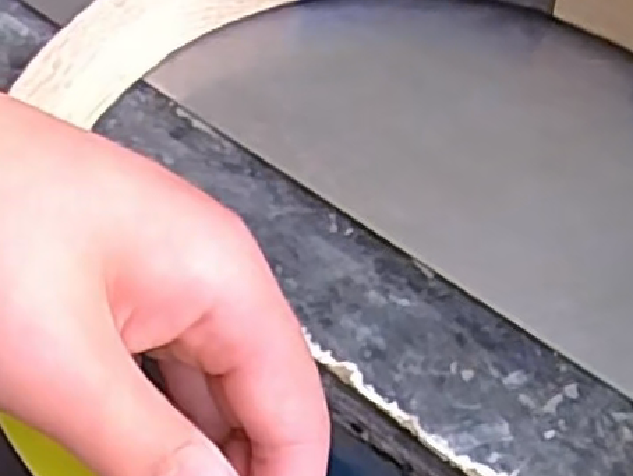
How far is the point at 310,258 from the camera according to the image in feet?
0.818

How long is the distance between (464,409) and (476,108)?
102mm

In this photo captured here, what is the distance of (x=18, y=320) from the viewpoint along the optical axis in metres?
0.156

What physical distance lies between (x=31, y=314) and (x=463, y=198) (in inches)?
5.58

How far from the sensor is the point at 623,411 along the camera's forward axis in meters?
0.223

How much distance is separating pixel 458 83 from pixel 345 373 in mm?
108

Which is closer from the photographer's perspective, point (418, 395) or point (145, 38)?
point (418, 395)

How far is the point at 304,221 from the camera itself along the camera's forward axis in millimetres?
258

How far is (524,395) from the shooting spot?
0.226 meters

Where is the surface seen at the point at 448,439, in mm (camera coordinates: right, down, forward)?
(30, 47, 218)

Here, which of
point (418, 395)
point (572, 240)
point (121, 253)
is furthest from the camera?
point (572, 240)

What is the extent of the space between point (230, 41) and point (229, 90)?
0.020m

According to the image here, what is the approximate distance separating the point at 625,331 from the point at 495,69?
0.097 meters

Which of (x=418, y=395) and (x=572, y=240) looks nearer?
(x=418, y=395)

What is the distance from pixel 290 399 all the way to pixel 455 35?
0.159 metres

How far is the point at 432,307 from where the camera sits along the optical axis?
0.242m

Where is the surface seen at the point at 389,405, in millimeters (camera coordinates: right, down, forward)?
(17, 40, 222)

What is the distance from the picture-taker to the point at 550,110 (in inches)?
11.35

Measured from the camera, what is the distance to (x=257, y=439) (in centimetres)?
19.4

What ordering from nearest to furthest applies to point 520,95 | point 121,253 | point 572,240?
1. point 121,253
2. point 572,240
3. point 520,95

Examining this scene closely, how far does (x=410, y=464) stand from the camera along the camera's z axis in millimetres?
221

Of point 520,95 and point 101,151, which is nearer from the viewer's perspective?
point 101,151

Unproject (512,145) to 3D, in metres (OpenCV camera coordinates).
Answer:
(0.055, -0.025, 0.280)
